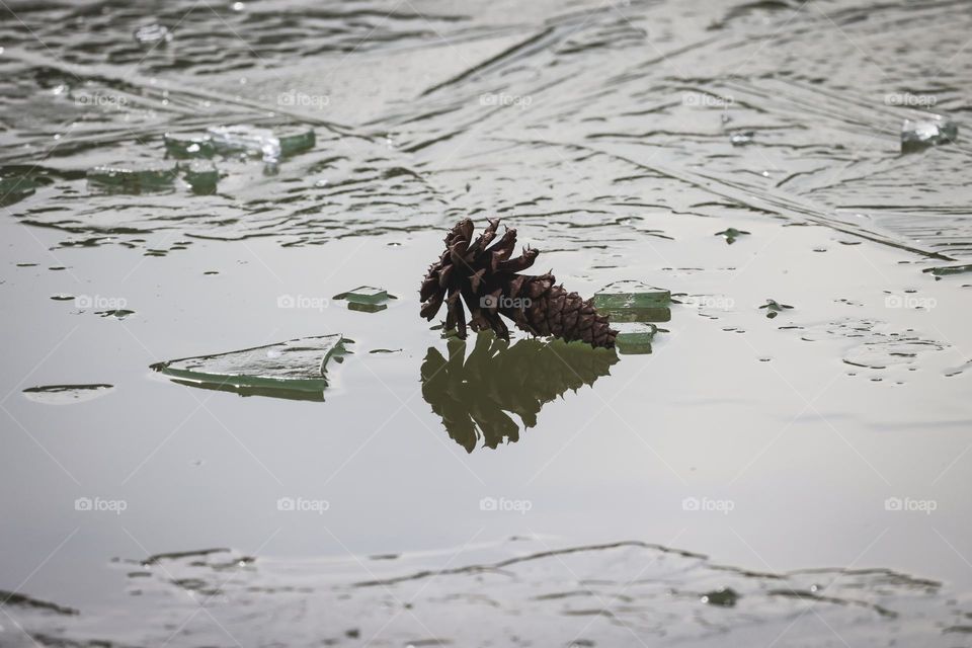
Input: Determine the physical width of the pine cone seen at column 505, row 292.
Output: 0.062 m
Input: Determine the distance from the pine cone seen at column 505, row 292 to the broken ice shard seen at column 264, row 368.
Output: 0.154 m
